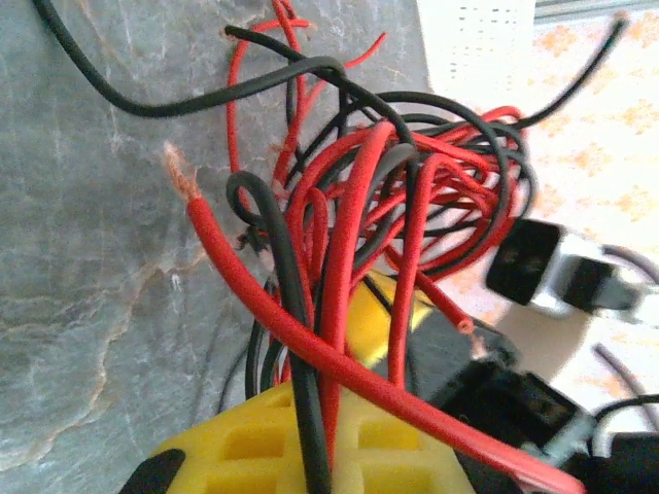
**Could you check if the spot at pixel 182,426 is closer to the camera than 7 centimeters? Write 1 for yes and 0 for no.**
0

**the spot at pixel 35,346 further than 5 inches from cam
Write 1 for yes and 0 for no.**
0

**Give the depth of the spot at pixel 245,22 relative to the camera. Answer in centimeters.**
16.4 centimeters

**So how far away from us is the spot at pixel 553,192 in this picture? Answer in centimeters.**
67.6 centimeters

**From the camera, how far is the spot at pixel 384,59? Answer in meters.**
0.328 meters

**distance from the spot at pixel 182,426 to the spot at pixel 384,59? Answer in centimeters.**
30.1 centimeters

